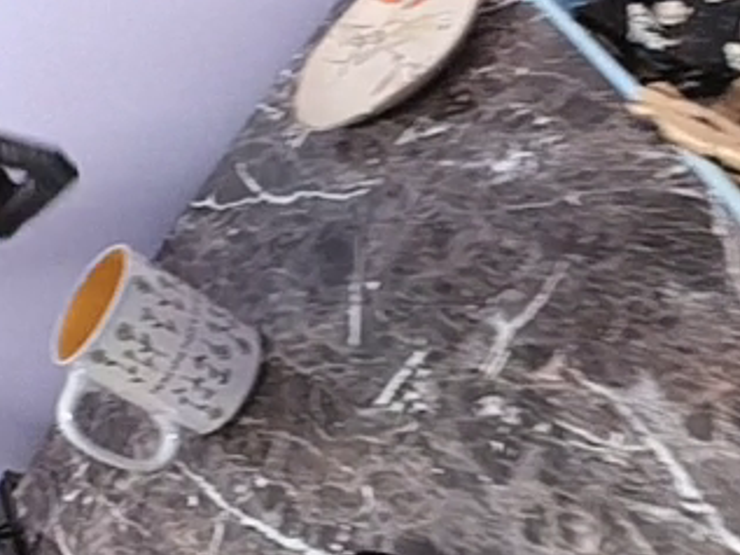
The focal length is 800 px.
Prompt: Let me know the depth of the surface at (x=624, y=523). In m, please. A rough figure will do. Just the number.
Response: 0.30

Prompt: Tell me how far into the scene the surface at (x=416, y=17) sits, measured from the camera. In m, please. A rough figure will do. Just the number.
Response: 0.64

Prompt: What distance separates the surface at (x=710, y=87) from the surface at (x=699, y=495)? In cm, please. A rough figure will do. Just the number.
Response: 18

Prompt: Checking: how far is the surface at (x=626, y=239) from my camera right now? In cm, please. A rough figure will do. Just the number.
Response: 38

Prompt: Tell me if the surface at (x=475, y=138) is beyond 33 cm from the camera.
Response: yes

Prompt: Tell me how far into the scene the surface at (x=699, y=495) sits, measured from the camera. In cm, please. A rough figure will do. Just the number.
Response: 28

